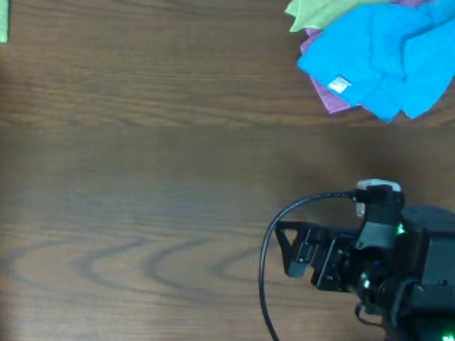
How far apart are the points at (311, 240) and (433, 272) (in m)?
0.14
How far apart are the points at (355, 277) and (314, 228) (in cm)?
6.7
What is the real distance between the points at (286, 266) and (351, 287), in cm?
7.4
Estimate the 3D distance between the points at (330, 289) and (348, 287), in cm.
2.0
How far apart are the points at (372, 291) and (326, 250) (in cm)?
6.6
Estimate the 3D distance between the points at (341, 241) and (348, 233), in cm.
2.3
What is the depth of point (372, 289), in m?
0.65
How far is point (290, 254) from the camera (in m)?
0.73
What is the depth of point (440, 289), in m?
0.58
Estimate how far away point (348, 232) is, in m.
0.71
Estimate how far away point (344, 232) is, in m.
0.70
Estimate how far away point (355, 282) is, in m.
0.68
